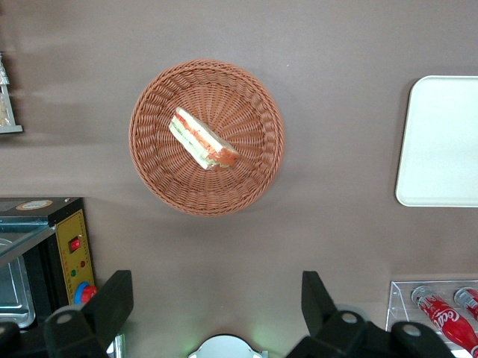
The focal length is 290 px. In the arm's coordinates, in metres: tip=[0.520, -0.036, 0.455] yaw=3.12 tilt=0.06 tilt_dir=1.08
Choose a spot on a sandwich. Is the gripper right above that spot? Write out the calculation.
Sandwich: at (203, 139)
Spot straight below the gripper: (239, 161)
Offset right in the picture ≈ -0.058 m
Offset up in the picture ≈ 0.052 m
Picture right, in the arm's axes = (cos(yaw), sin(yaw)) = (cos(3.12), sin(3.12)) = (-1.000, 0.022)
Picture up, in the arm's axes = (-sin(yaw), cos(yaw)) = (-0.022, -1.000)
Move = offset right * picture right + offset up * picture up = -0.058 * (-1.000, 0.022) + 0.052 * (-0.022, -1.000) = (0.057, -0.053) m
New position = tip + move = (0.520, -0.036) + (0.057, -0.053) = (0.577, -0.089) m
Length of the move = sqrt(0.057^2 + (-0.053)^2) = 0.078 m
Lined up (within 0.02 m)? 0.078 >= 0.02, so no
